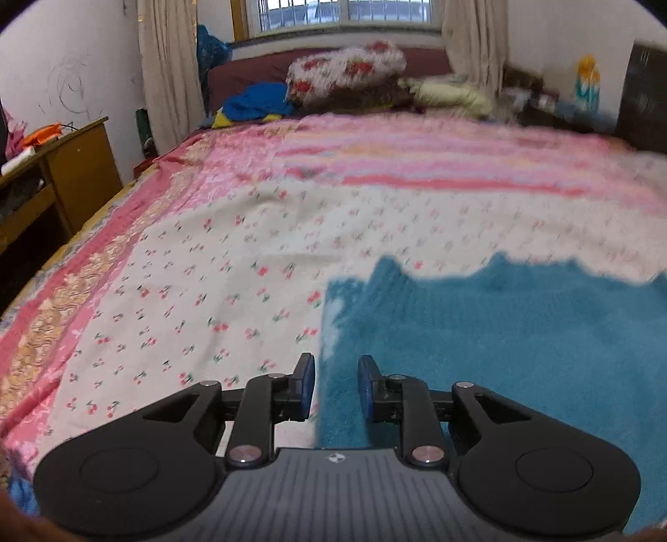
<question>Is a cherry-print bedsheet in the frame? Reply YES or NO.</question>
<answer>YES</answer>
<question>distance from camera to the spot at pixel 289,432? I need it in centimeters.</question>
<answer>It's about 18.9 cm away.</answer>
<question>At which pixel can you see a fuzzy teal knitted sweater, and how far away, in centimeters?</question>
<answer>521,334, 20.1 cm</answer>
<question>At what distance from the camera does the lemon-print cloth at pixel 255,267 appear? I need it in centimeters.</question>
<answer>I can't see the lemon-print cloth here.</answer>
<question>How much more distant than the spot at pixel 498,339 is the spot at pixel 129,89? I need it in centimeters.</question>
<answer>By about 121.1 cm.</answer>
